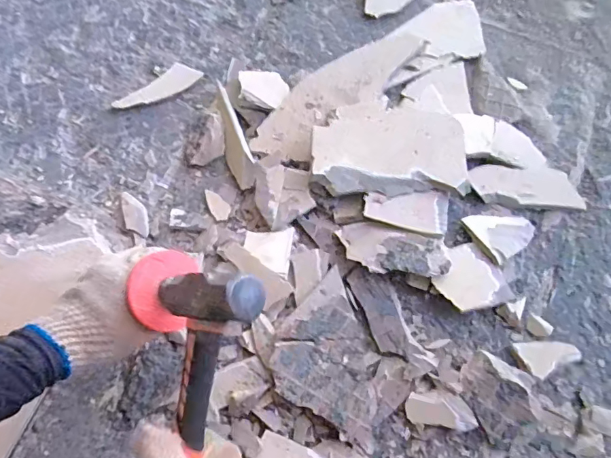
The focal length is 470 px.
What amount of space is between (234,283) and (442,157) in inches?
13.03

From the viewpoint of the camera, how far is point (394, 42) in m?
0.65

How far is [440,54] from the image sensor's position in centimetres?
63.9

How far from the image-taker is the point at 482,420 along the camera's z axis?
504 mm

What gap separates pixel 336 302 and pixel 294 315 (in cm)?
5.0

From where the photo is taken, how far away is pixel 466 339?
54.0cm

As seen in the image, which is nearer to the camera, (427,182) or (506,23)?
(427,182)

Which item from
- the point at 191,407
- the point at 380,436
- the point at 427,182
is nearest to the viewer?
the point at 191,407

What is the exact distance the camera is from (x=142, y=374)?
0.53 m

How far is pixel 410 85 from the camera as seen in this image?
629 mm

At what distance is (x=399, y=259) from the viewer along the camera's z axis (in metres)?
0.54

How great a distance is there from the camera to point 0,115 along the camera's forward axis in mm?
652

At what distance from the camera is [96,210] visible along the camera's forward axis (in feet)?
1.98

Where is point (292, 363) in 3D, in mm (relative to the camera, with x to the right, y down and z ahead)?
(-14, 148, 515)

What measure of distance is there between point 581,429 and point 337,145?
1.407 feet

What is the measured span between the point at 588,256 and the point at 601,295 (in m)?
0.05

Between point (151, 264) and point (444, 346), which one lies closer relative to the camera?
point (151, 264)

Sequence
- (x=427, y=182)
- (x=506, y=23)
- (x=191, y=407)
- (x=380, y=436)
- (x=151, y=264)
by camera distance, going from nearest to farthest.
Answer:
1. (x=191, y=407)
2. (x=151, y=264)
3. (x=380, y=436)
4. (x=427, y=182)
5. (x=506, y=23)

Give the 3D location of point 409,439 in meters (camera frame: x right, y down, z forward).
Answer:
(0.115, 0.232, 0.508)

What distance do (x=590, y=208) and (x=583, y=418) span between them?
25.4 cm

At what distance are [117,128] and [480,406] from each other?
1.876ft

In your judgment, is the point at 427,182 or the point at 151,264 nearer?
the point at 151,264

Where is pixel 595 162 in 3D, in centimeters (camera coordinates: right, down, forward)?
(38.0, -8.8, 59.2)
